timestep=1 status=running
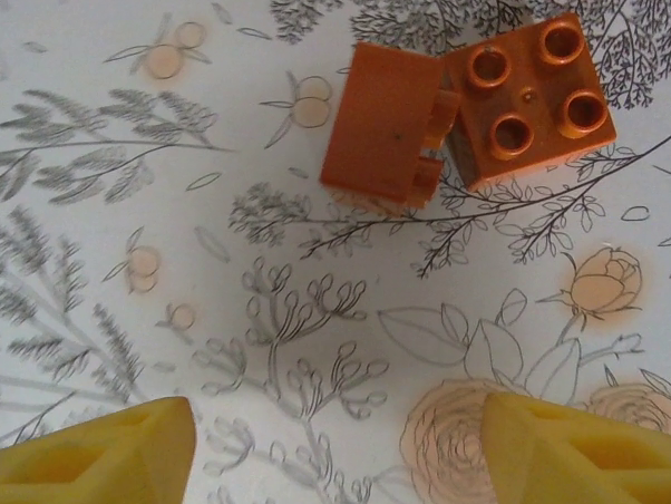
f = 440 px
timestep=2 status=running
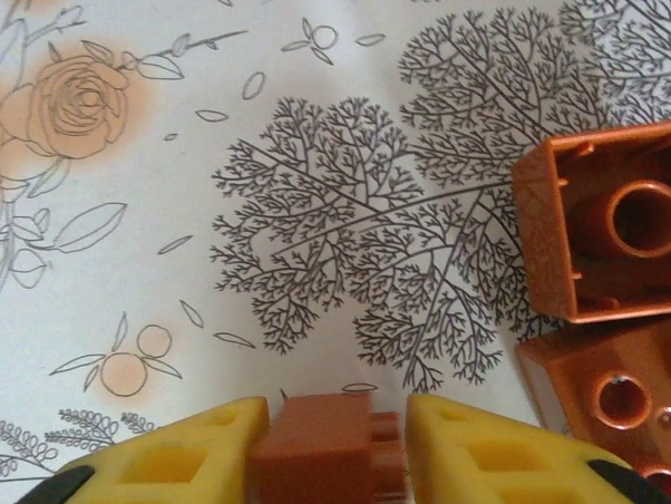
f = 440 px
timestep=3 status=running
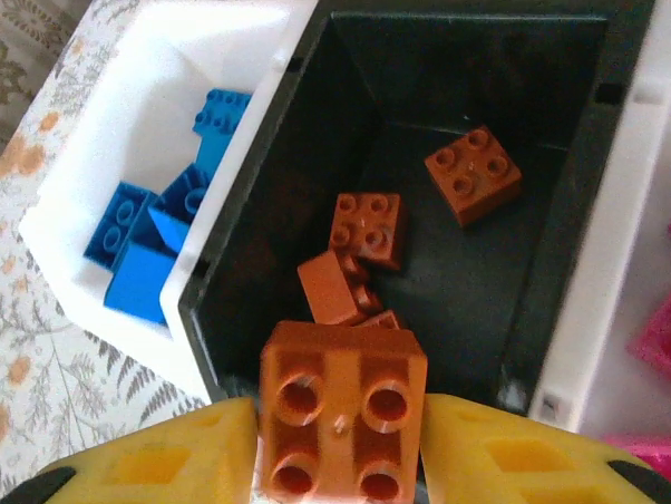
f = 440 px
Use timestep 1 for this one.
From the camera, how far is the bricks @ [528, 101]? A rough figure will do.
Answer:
Roughly 4 inches.
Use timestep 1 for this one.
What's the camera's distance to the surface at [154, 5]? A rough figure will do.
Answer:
Roughly 5 inches.
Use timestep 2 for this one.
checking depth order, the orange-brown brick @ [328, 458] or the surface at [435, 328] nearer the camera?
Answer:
The orange-brown brick @ [328, 458].
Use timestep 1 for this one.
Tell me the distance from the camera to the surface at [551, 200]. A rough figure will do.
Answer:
Roughly 5 inches.
